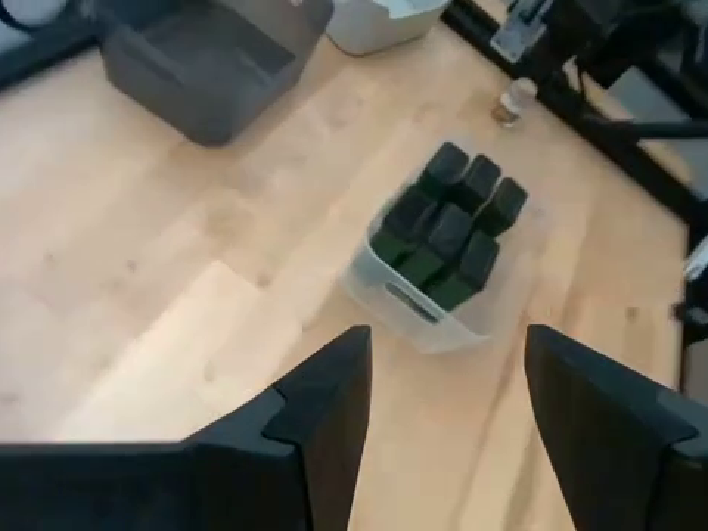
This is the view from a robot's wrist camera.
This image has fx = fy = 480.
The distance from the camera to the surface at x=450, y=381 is 0.439 meters.
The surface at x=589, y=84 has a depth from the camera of 0.794 meters.
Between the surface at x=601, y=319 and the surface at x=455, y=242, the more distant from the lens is the surface at x=601, y=319.
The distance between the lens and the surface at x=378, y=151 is 0.537 meters.
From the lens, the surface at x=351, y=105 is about 0.553 meters away.
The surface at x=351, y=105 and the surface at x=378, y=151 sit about 0.065 meters from each other.
